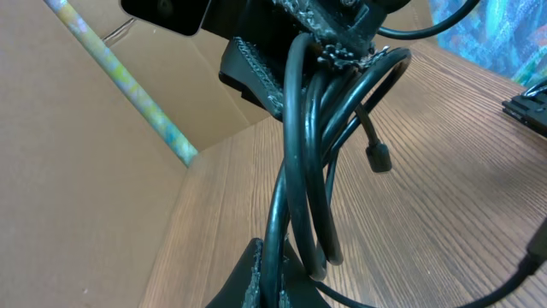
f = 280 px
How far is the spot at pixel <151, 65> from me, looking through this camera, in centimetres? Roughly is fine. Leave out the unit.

80

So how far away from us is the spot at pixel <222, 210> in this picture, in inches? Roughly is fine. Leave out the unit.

26

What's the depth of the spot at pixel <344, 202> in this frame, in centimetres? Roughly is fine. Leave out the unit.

48

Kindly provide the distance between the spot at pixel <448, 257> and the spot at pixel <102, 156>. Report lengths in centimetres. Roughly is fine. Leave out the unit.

68

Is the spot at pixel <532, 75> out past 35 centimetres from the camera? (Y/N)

Y

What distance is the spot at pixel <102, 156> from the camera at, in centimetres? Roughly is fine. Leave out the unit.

63

